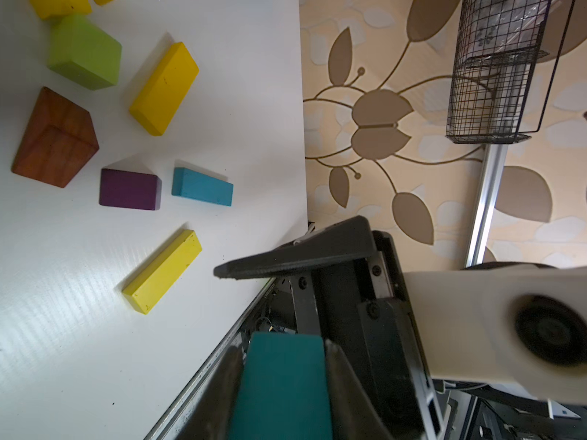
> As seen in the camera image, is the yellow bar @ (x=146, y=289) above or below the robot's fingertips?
Above
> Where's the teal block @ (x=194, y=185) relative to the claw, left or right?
left
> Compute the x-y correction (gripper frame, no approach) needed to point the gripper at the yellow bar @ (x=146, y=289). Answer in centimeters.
left by 13.0 / down by 7.3
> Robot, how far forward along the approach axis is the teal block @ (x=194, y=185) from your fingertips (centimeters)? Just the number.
20.0
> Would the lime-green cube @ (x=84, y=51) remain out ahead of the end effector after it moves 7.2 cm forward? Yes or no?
Yes
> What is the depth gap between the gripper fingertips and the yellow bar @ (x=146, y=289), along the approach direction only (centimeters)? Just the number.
11.8
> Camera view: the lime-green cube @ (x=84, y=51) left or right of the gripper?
left
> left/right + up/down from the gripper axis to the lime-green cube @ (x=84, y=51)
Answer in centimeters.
left by 13.1 / up by 10.7
